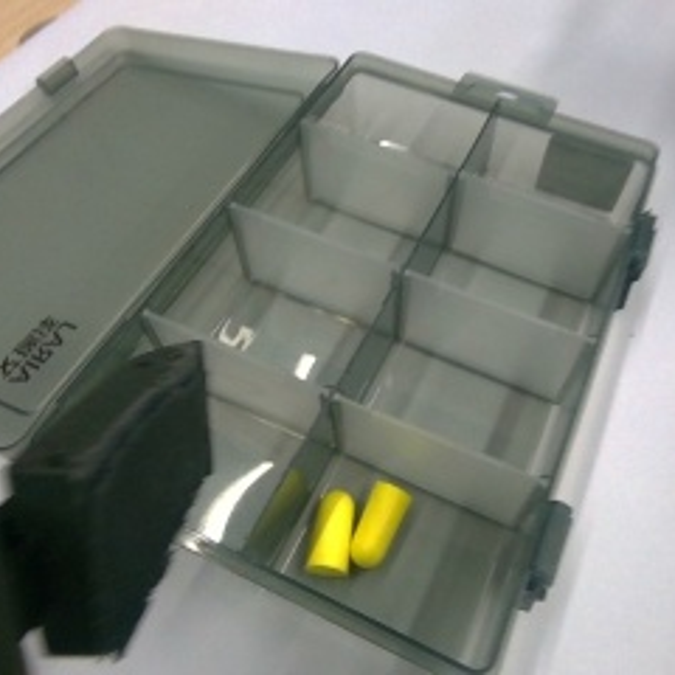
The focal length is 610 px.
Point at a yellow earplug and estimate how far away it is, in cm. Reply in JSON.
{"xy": [389, 499], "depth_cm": 18.5}
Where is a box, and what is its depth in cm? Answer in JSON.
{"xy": [358, 220], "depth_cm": 25.9}
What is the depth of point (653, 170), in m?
0.228
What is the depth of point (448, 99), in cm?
24.9
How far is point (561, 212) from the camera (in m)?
0.211
